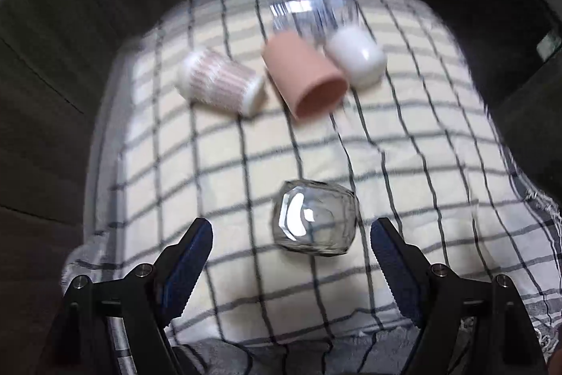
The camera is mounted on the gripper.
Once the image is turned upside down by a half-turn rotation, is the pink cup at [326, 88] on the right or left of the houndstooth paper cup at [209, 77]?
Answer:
Left.
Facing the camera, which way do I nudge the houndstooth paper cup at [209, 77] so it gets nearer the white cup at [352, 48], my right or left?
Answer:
Left.
